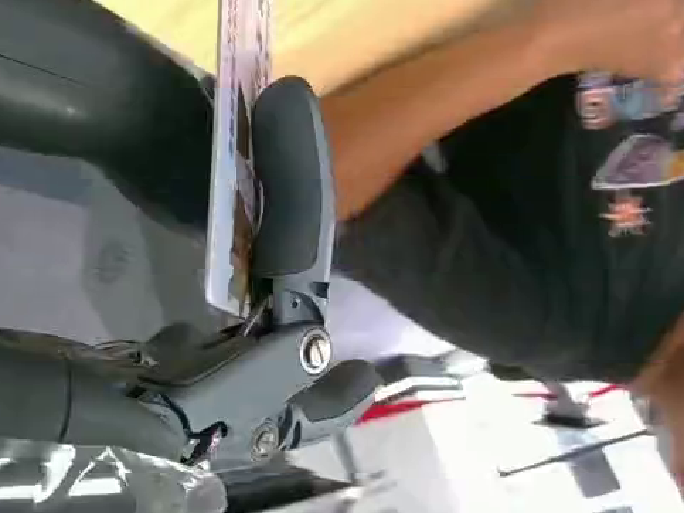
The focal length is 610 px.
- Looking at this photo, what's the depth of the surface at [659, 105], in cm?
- 63.3 cm
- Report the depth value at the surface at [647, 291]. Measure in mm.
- 619 mm
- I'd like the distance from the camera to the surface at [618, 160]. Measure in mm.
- 625 mm
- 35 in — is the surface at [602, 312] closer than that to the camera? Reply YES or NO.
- YES
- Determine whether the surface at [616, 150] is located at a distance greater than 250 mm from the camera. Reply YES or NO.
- YES
